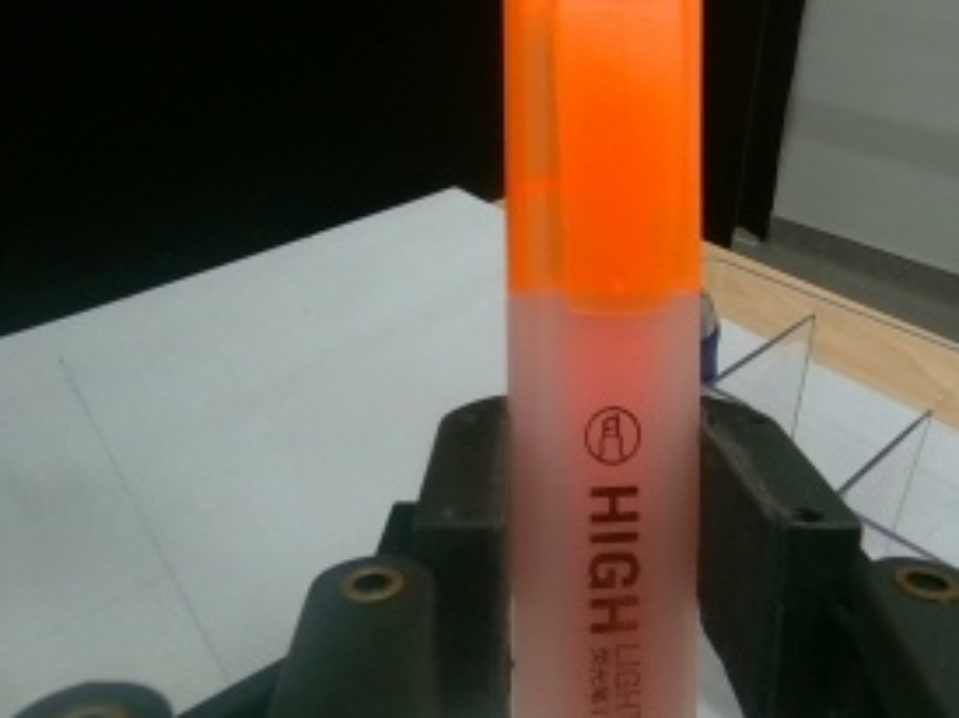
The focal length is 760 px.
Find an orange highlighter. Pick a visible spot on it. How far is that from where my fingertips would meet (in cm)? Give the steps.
Where the fingertips would meet: at (593, 478), depth: about 11.2 cm
Orange highlighter: at (600, 54), depth: about 8.7 cm
Ahead = object depth - fingertip depth = 8.7 - 11.2 = -2.5 cm
Right of the fingertips: about -0.1 cm
Down from the fingertips: about -5.1 cm
Distance = sqrt(ahead^2 + right^2 + down^2) = sqrt((-2.5)^2 + (-0.1)^2 + (-5.1)^2) = 5.7 cm
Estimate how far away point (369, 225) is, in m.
0.534
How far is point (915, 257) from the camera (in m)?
1.608
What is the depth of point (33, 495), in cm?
33.1
